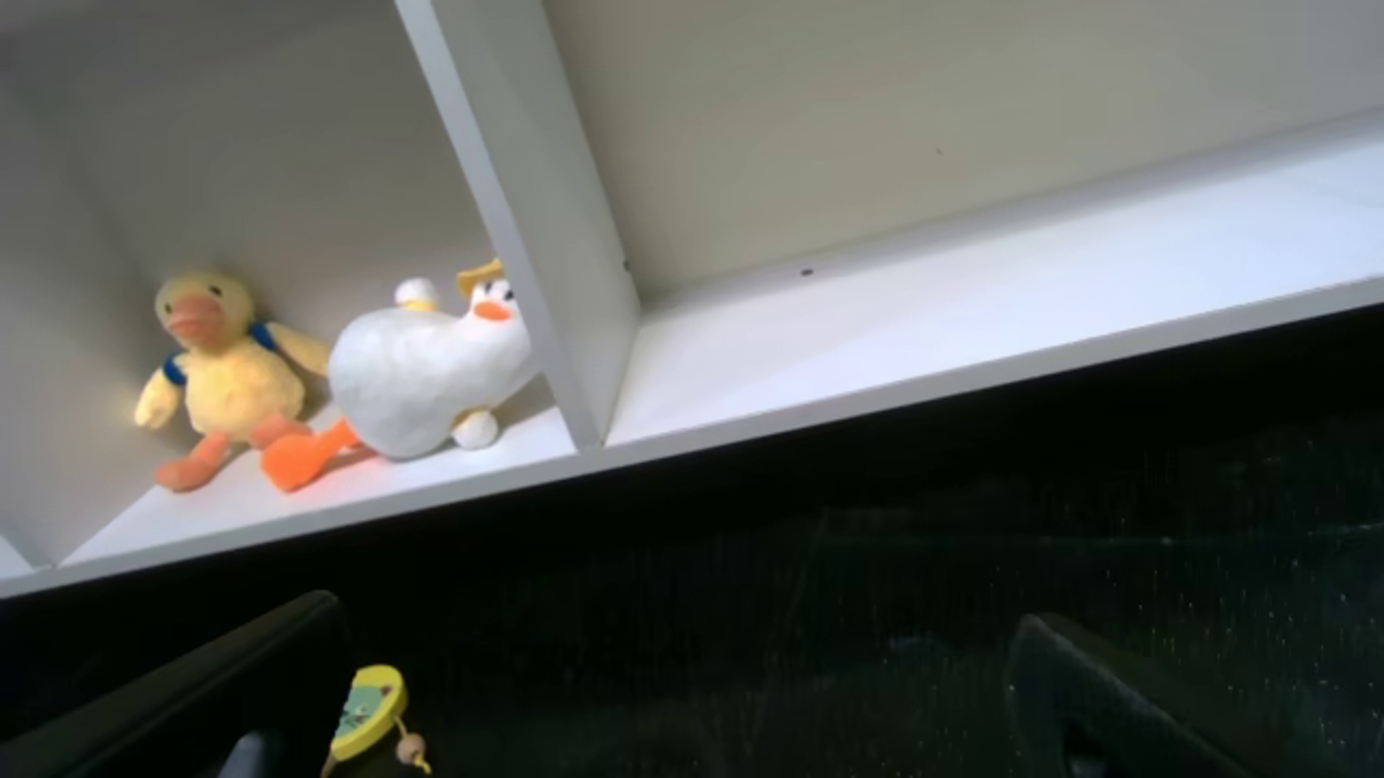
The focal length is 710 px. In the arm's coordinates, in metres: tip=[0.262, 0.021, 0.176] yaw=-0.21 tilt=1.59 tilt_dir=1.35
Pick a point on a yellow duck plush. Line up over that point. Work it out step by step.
Yellow duck plush: at (238, 379)
Where the gripper would land: below the picture
Offset right in the picture ≈ -0.298 m
Offset up in the picture ≈ 0.306 m
Picture right, in the arm's axes = (cos(yaw), sin(yaw)) = (cos(-0.21), sin(-0.21)) = (0.978, -0.208)
Picture up, in the arm's axes = (-sin(yaw), cos(yaw)) = (0.208, 0.978)
Move = offset right × picture right + offset up × picture up = -0.298 × (0.978, -0.208) + 0.306 × (0.208, 0.978) = (-0.228, 0.361) m
Goal = tip + move = (0.262, 0.021) + (-0.228, 0.361) = (0.034, 0.382) m
Distance to move = √((-0.228)² + 0.361²) = 0.427 m
Lined up to begin with (within 0.02 m)? 0.427 ≥ 0.02, so no
